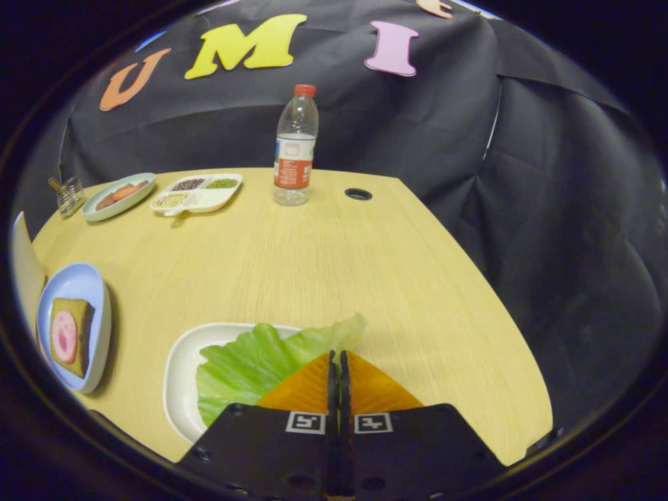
I'm wondering how far the spot at pixel column 250, row 395 is from the spot at pixel column 485, row 170. In centimetres, please. Digits only.
=> 87.9
How far back from the lens is the spot at pixel column 263, row 124? In centimetres, please. Digits only.
=> 54.2
Does the spot at pixel column 485, row 170 fall at a range of less than 40 centimetres from the camera? (yes/no)
=> No
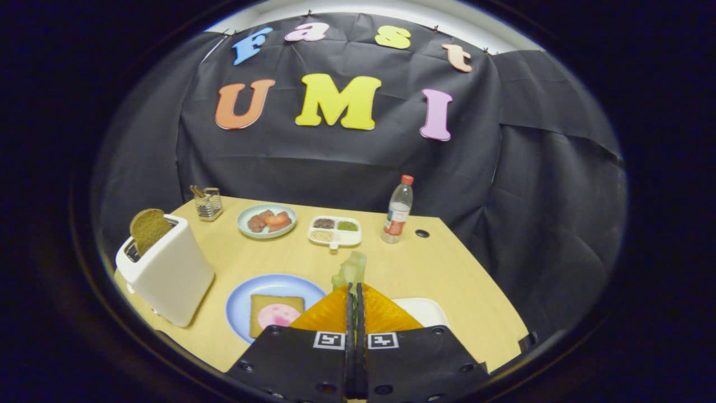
I'm wondering how far the spot at pixel column 278, row 216 is from the spot at pixel column 364, row 239. In centimetres, please. Digits only.
=> 30.0
How far back from the lens is the spot at pixel column 278, row 181? In centimetres, please. Digits only.
=> 76.1
Does the spot at pixel column 364, row 239 fall at a range of less than 30 centimetres from the camera? (yes/no)
=> No
